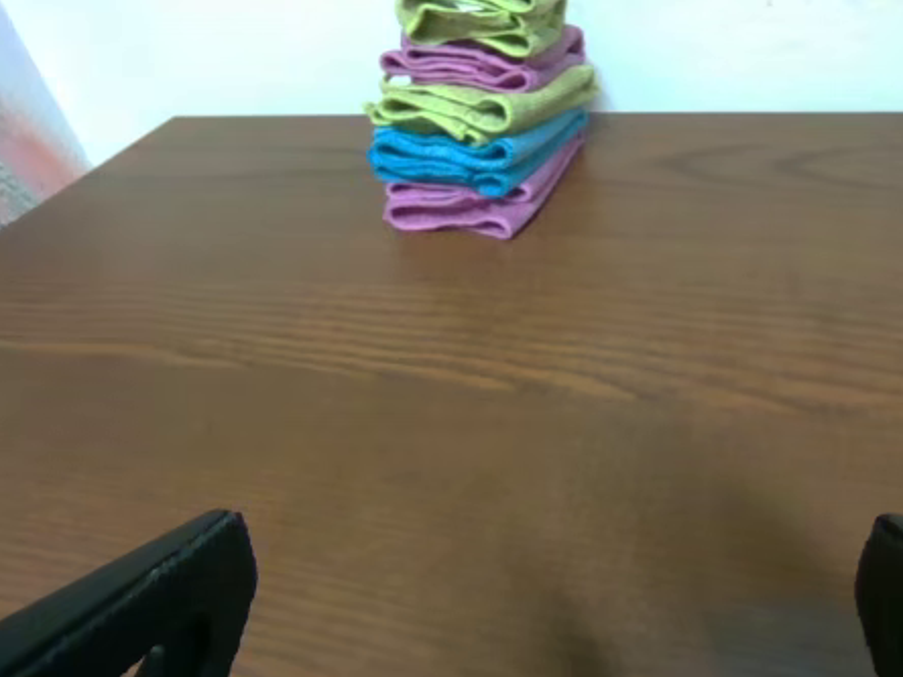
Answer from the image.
**Question:** Are the gripper fingertips closer than 23 cm to the green fabric at pixel (470, 112)? Return JSON.
**Answer:** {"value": false}

**Question:** The purple cloth at pixel (456, 62): still ahead of the fingertips after they advance 80 cm in the direction they face? Return JSON.
**Answer:** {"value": false}

**Question:** Is the purple cloth at pixel (456, 62) right of the gripper or left of it? Return JSON.
**Answer:** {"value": "left"}

